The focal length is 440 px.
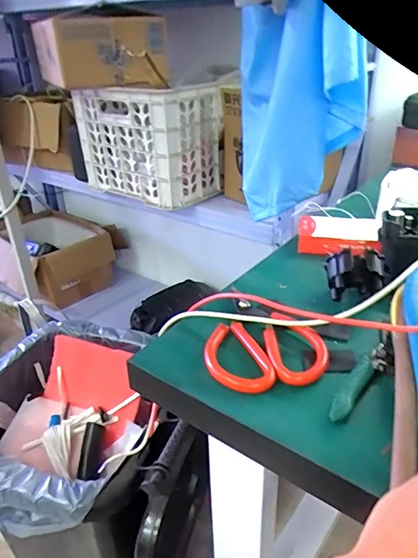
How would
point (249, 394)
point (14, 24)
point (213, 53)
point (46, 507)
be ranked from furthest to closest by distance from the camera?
1. point (14, 24)
2. point (213, 53)
3. point (46, 507)
4. point (249, 394)

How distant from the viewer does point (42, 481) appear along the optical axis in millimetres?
670

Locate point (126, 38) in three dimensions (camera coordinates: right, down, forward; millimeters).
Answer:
(-184, -534, 978)

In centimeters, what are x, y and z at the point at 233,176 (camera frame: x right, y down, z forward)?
(6.4, -27.1, 116.7)

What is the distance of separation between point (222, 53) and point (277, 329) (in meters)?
1.072

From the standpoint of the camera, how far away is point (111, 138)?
1.132 m

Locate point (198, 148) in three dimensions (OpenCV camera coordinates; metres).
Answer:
(-0.026, -0.320, 1.082)

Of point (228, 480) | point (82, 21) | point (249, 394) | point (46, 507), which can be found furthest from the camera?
point (82, 21)

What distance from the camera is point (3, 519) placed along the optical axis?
722 millimetres

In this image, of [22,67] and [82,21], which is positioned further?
[22,67]

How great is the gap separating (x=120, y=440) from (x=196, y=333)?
502mm

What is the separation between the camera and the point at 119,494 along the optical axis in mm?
661

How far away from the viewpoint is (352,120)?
0.727 meters

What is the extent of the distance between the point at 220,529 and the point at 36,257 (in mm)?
1397

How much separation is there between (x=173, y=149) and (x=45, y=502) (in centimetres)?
74.6

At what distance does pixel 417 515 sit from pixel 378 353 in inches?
7.83

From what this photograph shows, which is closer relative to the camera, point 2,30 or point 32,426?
point 32,426

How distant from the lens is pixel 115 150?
1.150m

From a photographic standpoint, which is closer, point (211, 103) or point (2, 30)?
point (211, 103)

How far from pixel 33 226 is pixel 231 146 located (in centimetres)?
169.9

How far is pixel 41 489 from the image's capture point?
2.164ft

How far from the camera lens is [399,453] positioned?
0.308 metres

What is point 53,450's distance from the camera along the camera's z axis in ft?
2.793
